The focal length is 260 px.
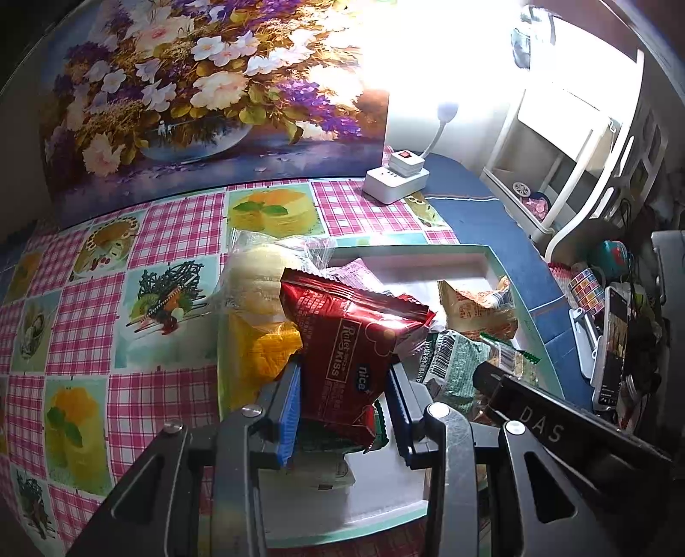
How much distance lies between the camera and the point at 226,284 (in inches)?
7.35

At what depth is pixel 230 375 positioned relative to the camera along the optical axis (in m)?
0.164

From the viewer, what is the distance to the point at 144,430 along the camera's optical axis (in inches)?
5.86

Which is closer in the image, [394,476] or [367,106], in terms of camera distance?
[394,476]

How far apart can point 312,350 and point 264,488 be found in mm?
125

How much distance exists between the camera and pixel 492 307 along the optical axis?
0.207 metres

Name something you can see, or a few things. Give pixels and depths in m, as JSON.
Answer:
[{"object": "mint-rimmed tray", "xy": [492, 252], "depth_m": 0.277}, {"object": "red snack packet", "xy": [351, 342], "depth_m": 0.114}]

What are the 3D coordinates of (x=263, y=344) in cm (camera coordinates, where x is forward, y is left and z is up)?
(16.2, 5.0, -3.2)

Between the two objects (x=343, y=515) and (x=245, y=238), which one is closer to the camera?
(x=343, y=515)

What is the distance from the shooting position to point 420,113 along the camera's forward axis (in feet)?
1.403

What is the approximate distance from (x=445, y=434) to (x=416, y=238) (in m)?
0.277

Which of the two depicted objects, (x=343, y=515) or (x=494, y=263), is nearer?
(x=343, y=515)

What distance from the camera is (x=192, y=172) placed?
0.305 metres

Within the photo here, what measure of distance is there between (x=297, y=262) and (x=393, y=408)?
12.9 cm

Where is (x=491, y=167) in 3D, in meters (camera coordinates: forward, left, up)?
(0.492, -0.353, 0.297)

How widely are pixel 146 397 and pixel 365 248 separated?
24.6 centimetres

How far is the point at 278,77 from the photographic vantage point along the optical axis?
0.254 meters

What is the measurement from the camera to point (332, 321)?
11.5cm
